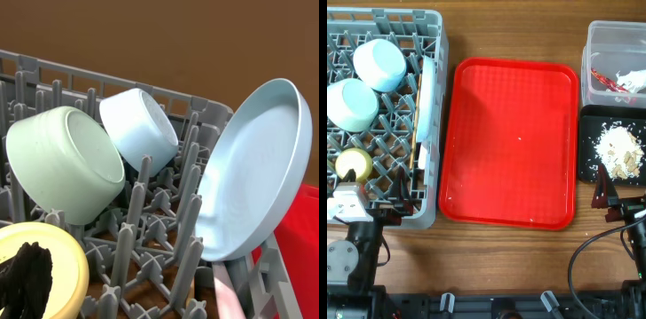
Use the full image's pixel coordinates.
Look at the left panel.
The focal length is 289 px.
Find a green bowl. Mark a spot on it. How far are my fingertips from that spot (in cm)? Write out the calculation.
Where the fingertips would meet: pixel (189, 262), depth ≈ 9.5 cm
Green bowl: pixel (64, 164), depth ≈ 22.9 cm
Ahead = object depth - fingertip depth = 22.9 - 9.5 = 13.4 cm
Right of the fingertips ≈ -10.1 cm
Down from the fingertips ≈ -3.0 cm
Total distance = √(ahead² + right² + down²) = √(13.4² + (-10.1)² + (-3.0)²) = 17.0 cm
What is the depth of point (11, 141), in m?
0.231
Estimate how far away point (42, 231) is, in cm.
14.8
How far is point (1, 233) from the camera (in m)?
0.140
